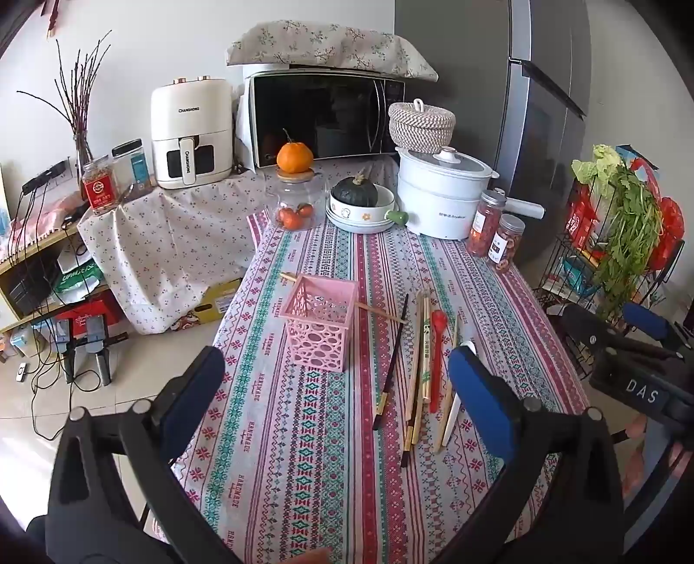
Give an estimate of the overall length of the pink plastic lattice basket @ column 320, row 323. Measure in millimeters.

~118 millimeters

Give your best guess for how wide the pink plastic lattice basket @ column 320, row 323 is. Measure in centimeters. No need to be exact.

~8 centimeters

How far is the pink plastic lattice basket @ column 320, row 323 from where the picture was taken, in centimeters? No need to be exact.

~28 centimeters

